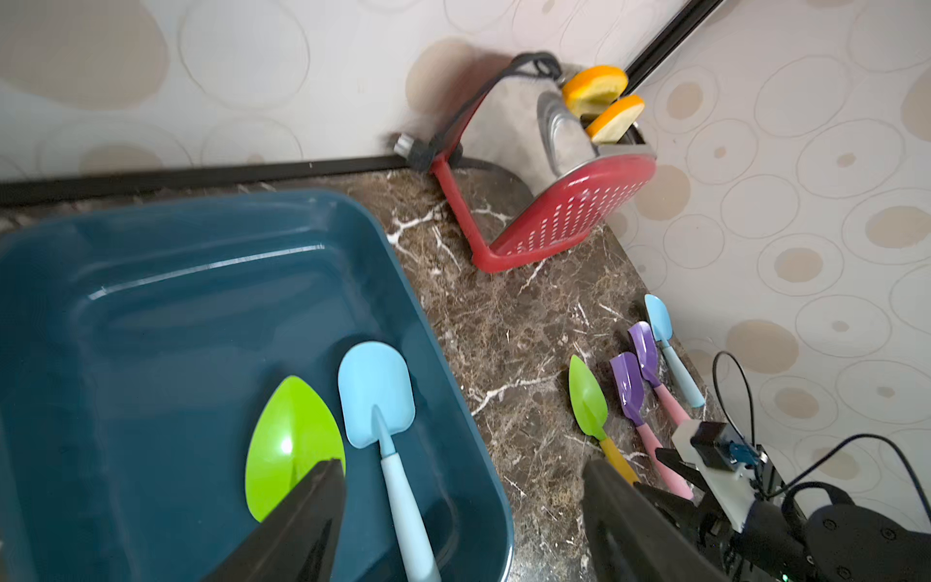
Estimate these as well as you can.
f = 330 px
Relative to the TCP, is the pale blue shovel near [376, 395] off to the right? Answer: No
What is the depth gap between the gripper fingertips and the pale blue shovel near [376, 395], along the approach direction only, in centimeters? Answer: 17.5 cm
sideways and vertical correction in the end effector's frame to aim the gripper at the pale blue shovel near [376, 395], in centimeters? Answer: 8.2 cm to the left; 13.7 cm down
